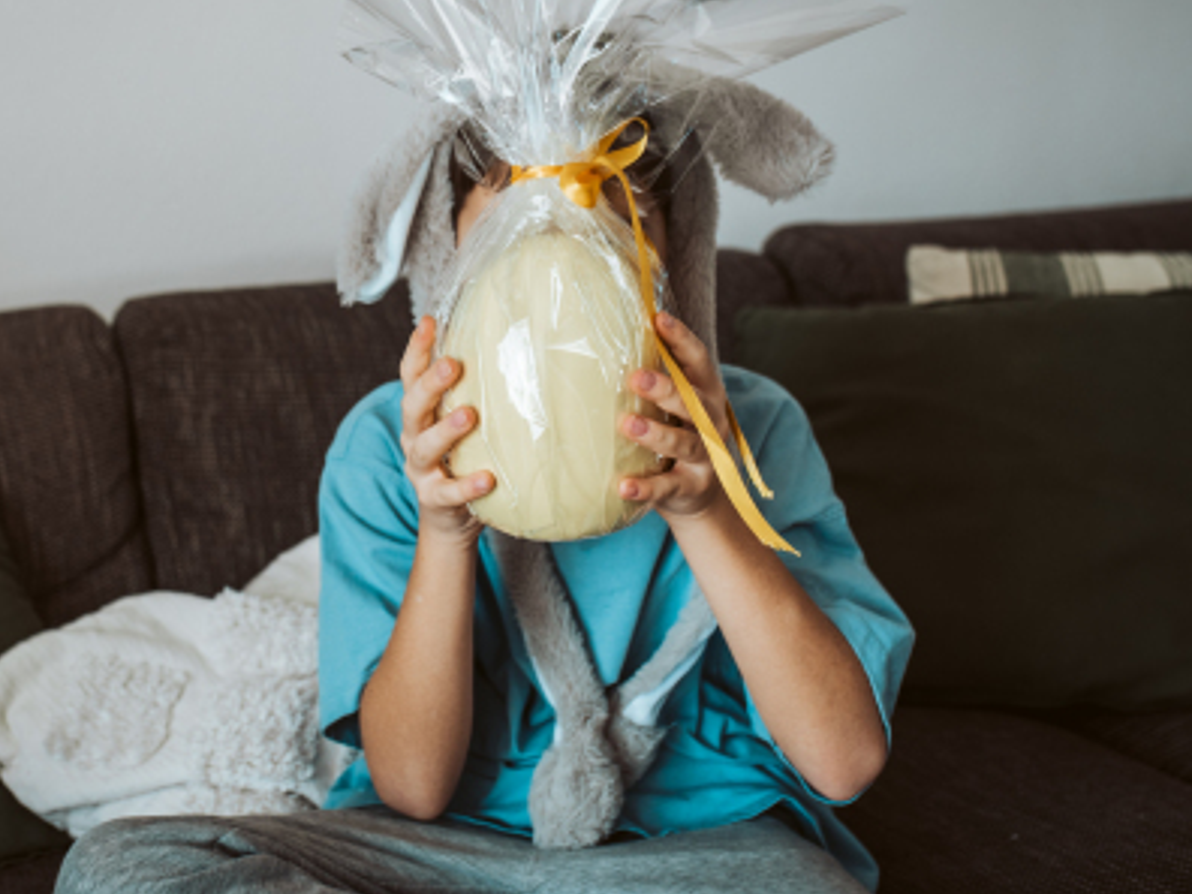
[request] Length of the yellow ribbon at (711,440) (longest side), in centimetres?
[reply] My estimate is 23.2 centimeters.
